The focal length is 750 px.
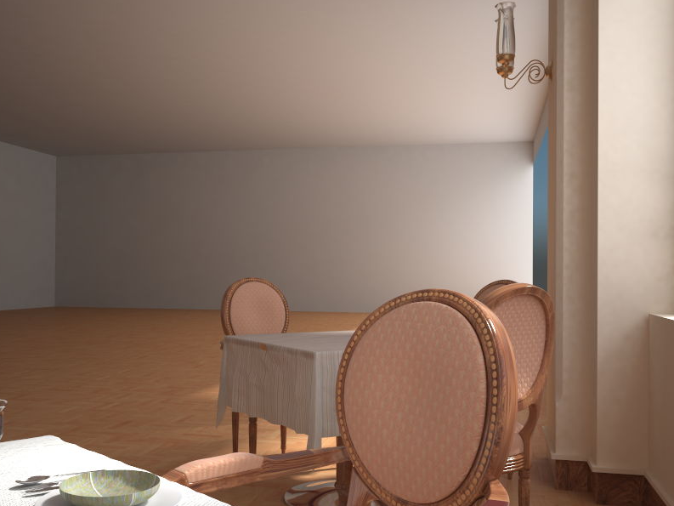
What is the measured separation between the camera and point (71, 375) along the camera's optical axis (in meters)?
6.81

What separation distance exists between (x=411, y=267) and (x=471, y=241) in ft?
4.96

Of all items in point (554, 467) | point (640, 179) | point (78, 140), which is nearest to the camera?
point (640, 179)

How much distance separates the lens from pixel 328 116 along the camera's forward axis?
579 inches

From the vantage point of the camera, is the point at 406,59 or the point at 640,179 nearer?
the point at 640,179

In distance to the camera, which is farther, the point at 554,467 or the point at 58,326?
the point at 58,326

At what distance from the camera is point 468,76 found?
11785 millimetres

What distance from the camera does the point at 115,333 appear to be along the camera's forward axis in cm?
1139

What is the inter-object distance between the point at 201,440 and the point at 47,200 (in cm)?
1691

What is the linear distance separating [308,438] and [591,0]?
228 cm

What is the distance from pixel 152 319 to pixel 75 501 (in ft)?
47.6

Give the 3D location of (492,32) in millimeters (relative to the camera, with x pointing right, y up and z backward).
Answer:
(1961, 2778, -9628)

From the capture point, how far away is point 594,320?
3265 millimetres

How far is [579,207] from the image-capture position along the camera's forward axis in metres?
3.39

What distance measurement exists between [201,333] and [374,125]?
20.7 feet

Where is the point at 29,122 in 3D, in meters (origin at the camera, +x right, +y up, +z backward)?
(-6.32, 2.69, -15.33)

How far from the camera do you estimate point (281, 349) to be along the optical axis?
286cm

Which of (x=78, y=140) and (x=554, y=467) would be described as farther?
(x=78, y=140)

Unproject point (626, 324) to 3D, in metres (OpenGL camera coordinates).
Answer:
(1.20, -0.30, -3.16)

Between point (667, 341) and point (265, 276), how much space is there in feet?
53.0

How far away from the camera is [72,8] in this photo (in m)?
8.72

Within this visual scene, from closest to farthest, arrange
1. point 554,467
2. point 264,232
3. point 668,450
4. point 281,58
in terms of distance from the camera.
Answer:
point 668,450, point 554,467, point 281,58, point 264,232

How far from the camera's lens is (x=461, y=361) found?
1282 millimetres
